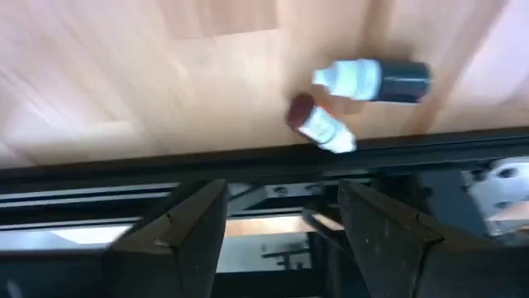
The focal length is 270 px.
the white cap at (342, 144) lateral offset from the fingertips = right by 1.4 inches
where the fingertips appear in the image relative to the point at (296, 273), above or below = above
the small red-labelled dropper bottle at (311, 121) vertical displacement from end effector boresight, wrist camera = up by 0.8 inches
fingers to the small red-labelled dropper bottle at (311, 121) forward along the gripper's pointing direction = 1.4 inches
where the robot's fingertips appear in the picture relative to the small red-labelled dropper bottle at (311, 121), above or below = below
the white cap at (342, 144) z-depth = 6.1 inches
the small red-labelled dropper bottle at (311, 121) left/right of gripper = right
